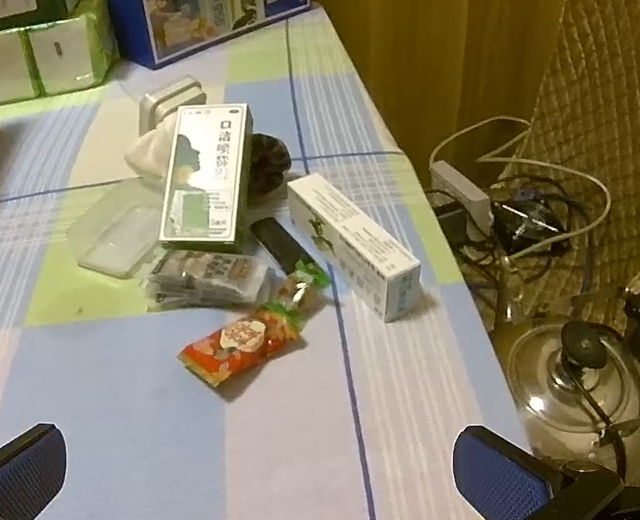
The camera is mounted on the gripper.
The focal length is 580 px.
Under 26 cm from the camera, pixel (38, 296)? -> No
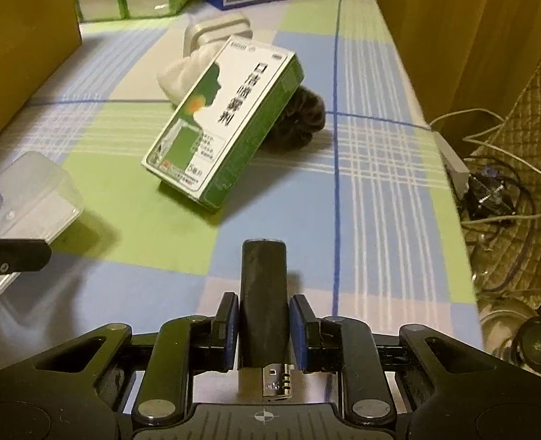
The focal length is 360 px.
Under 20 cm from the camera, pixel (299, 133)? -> No
